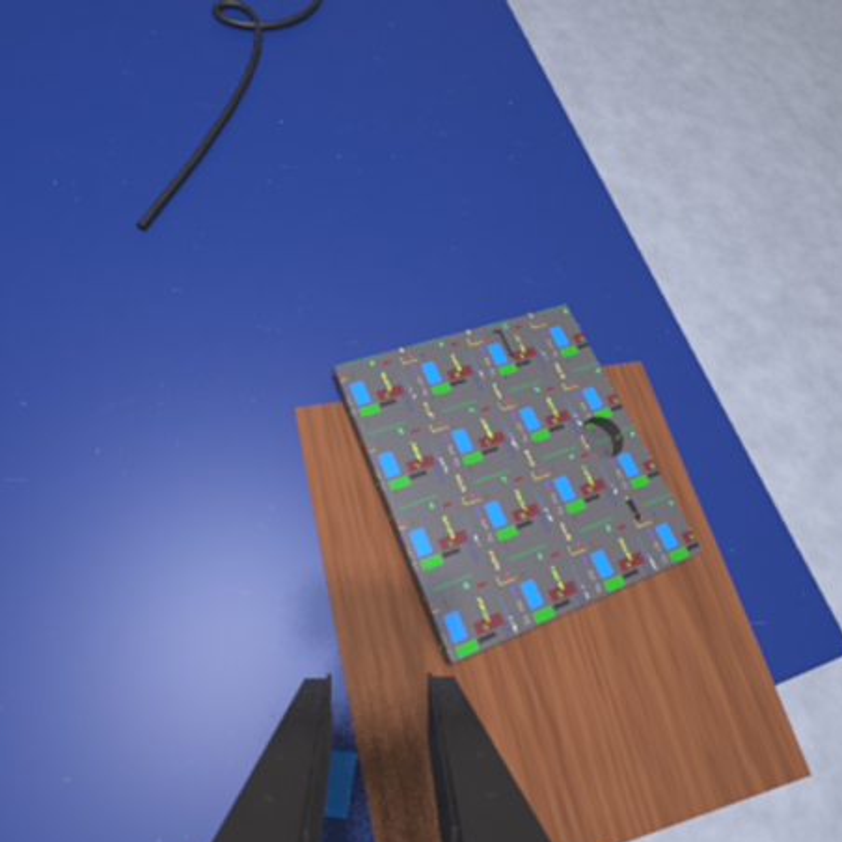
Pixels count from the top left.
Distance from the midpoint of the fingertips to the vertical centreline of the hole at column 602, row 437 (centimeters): 24.2
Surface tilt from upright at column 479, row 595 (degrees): 90
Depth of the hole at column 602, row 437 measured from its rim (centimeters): 1.4
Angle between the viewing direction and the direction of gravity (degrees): 27
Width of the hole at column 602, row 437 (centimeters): 3.1
